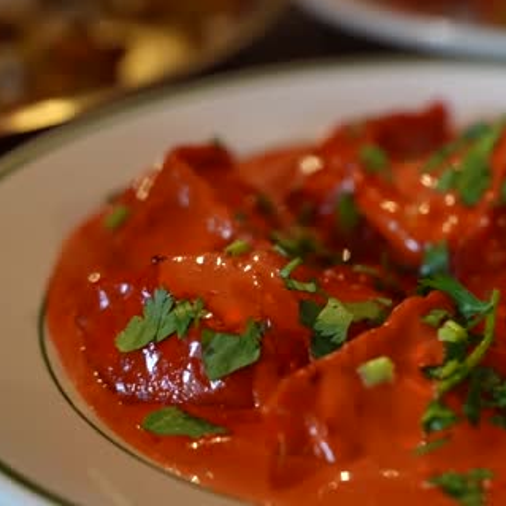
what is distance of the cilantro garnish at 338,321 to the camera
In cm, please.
42.0
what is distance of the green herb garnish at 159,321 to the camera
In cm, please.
42.6
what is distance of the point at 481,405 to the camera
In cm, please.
40.3
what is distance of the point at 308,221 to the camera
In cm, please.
50.1
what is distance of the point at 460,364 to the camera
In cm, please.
40.6
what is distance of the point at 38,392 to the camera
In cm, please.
42.0
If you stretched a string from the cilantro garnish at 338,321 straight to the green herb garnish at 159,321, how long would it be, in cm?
4.3
